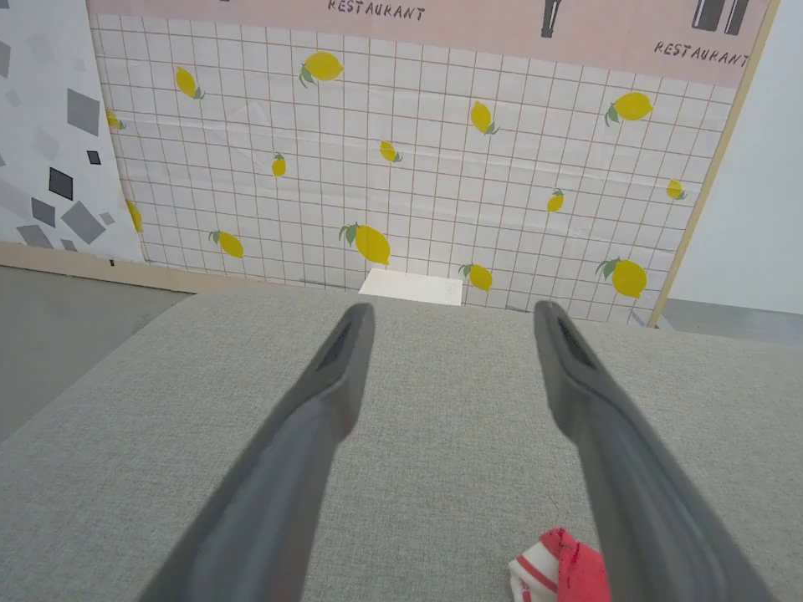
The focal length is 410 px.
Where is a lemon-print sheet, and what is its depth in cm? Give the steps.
Pixel: (335, 155)
Edges: (113, 136), (695, 203)
Size in the image = sqrt((695 - 113)**2 + (203 - 136)**2) = 586 px
Real size ~ 126.9 cm
Distance = focal length * real size / size in the image = 410 * 126.9 / 586 = 88.8 cm
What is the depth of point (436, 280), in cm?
95.8
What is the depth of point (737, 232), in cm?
104.9
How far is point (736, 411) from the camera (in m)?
0.32
